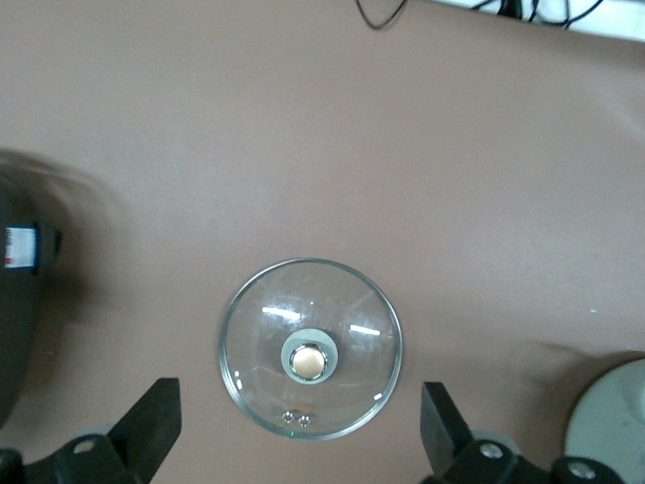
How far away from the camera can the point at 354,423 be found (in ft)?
1.76

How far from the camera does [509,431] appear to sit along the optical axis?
1.757ft

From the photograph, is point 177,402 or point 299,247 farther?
point 299,247

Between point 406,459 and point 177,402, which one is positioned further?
point 406,459

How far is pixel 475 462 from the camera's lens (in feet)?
0.33

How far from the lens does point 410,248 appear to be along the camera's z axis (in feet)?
1.77

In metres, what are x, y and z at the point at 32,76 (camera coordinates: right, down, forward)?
(-0.383, -0.219, 0.544)

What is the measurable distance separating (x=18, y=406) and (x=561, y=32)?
2.876ft

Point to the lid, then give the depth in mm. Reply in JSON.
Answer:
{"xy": [310, 348], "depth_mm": 494}

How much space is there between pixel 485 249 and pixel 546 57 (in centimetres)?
26.8

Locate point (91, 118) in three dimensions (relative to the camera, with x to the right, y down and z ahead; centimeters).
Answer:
(-30.5, -16.3, 54.3)

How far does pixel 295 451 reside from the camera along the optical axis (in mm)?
538

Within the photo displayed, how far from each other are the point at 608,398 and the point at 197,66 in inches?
25.53

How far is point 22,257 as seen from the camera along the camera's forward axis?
0.45 metres

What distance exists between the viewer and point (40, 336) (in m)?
0.54

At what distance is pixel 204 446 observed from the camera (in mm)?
539

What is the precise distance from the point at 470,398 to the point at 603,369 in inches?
7.18
